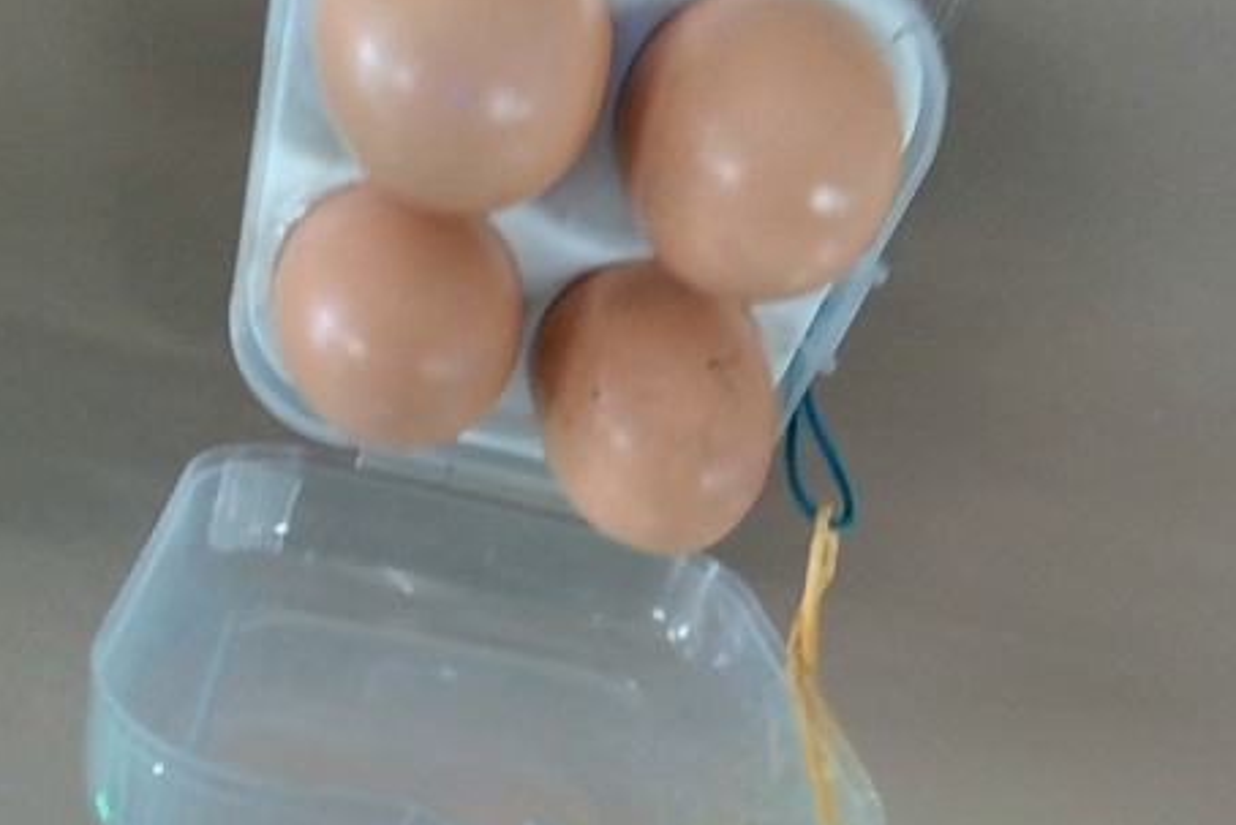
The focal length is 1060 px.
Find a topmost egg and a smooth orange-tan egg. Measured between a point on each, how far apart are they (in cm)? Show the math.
Topmost egg: pixel (464, 6), depth ~ 13.9 cm
Smooth orange-tan egg: pixel (758, 115), depth ~ 14.7 cm
Difference in the image plane ~ 4.2 cm
Depth difference = 14.7 - 13.9 = 0.8 cm
Total distance = sqrt(difference in the image plane**2 + depth difference**2) = sqrt(4.2**2 + 0.8**2) = 4.3 cm
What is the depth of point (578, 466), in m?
0.184
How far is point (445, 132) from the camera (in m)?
0.146
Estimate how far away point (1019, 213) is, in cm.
20.9
